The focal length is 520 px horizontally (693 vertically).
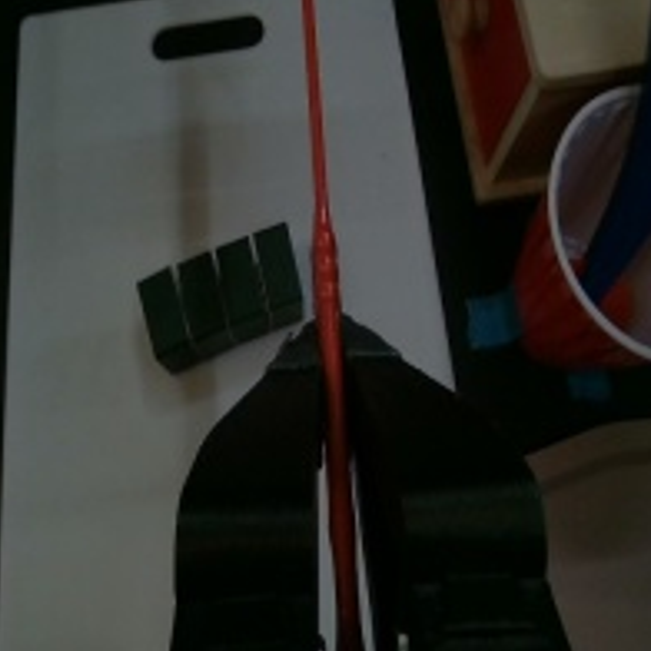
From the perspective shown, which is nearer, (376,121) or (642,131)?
(642,131)

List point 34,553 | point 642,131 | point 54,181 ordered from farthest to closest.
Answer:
1. point 54,181
2. point 34,553
3. point 642,131

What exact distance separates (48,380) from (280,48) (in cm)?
23.3

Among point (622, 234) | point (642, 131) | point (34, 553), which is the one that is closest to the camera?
point (642, 131)

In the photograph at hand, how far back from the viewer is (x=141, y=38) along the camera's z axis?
0.37 metres

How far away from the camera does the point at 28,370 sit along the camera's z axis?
0.32 metres

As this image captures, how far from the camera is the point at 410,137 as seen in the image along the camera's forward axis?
1.177 ft

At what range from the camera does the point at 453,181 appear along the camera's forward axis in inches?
13.91

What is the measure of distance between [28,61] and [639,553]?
469 millimetres

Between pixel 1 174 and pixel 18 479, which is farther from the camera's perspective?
pixel 1 174

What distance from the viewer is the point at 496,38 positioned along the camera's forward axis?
29.6cm

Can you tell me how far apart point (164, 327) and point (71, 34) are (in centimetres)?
21.0

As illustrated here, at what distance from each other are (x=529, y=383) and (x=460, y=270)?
6.7 centimetres

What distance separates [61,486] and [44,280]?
3.96 inches

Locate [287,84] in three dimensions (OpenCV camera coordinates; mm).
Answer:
(-28, -130, 365)

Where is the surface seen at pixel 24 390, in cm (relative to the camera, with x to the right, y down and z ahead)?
(-18.8, 3.0, 31.7)

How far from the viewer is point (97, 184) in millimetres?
346

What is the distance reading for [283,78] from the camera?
366 mm

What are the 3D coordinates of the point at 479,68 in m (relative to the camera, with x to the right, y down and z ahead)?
(0.098, -0.123, 0.327)

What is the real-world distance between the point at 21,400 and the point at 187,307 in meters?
0.12

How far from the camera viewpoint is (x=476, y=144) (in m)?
0.34

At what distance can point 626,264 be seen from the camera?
278mm

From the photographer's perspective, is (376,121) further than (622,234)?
Yes
